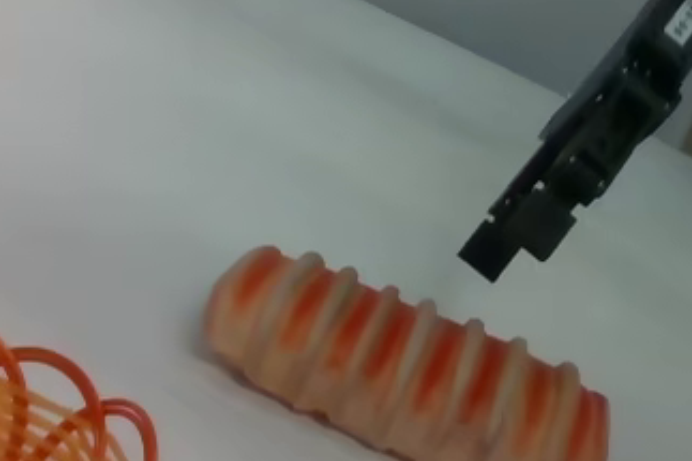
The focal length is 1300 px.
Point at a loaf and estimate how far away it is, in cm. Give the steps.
Position in the image: (433, 391)
Opposite edges: (377, 449), (437, 316)
Size in the image = √((437 - 377)² + (449 - 316)²) = 146 px
Actual size ≈ 4.8 cm
Depth = focal length × actual size / size in the image = 1300 × 4.8 / 146 = 42.7 cm
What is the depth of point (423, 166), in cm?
65.8
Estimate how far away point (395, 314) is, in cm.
42.8
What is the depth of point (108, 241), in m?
0.481
